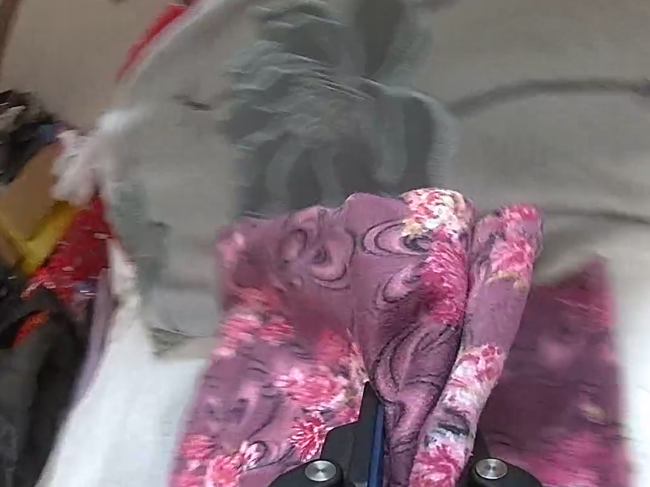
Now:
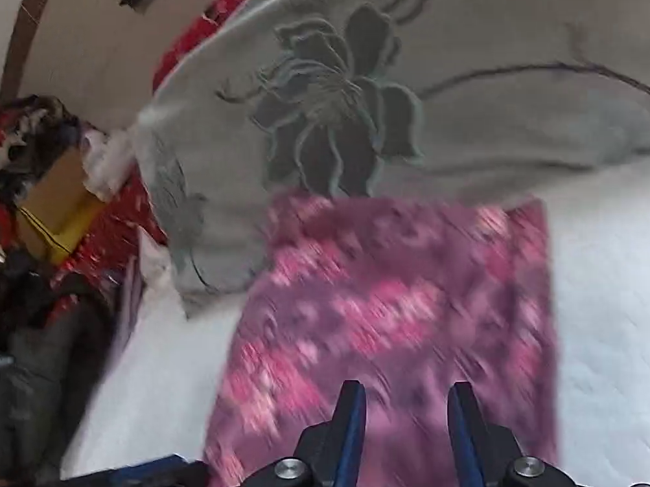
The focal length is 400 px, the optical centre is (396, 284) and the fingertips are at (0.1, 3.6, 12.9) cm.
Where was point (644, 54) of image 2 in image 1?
out of view
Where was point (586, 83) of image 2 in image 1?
out of view
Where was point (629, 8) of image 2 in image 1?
out of view
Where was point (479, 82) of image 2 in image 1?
[539, 99]
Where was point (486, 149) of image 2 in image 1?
[538, 191]
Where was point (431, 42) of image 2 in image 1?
[475, 37]
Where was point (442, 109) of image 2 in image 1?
[482, 132]
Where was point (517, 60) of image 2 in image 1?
[592, 73]
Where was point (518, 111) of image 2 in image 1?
[586, 142]
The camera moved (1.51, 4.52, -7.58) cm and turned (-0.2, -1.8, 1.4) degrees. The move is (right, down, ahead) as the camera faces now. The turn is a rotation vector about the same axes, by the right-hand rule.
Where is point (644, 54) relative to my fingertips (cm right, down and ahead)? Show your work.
Match in image 1: out of view, so can't triangulate
Estimated depth ~ 19.1 cm
Right of the camera ~ 16.2 cm
Down from the camera ~ -15.0 cm
From the fingertips = (right, down, depth) - fingertips = (16.2, -15.0, 19.1) - (0.1, 3.6, 12.9) = (16.1, -18.6, 6.2) cm
Would closing now pinch that exact spot? no
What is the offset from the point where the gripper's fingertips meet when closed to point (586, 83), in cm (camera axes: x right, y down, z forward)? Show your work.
Match in image 1: out of view, so can't triangulate
Estimated depth ~ 21.8 cm
Right of the camera ~ 12.5 cm
Down from the camera ~ -13.2 cm
From the fingertips = (right, down, depth) - fingertips = (12.5, -13.2, 21.8) - (0.1, 3.6, 12.9) = (12.4, -16.8, 8.9) cm
Would closing now pinch that exact spot? no
